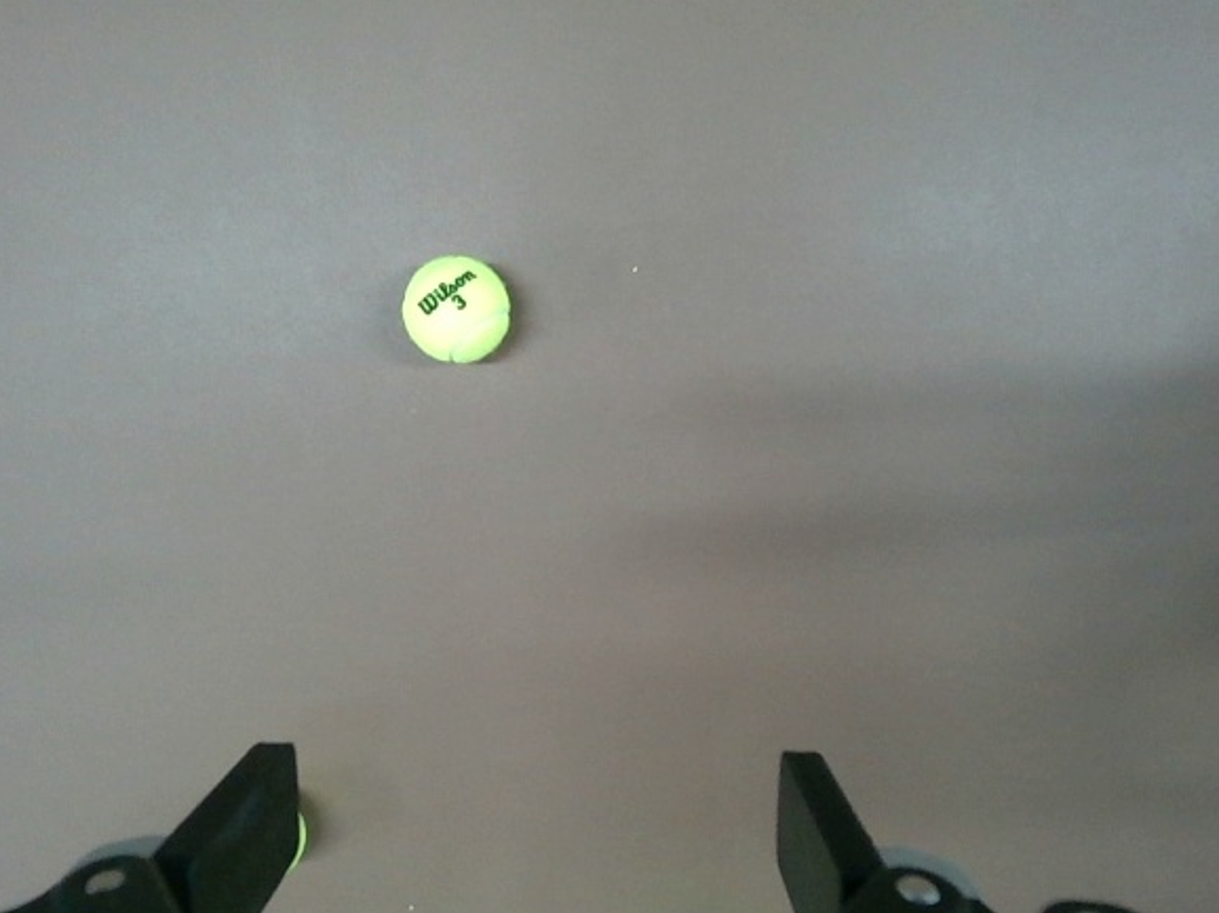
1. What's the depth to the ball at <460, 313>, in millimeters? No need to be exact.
506 millimetres
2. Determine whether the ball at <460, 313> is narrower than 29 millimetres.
No
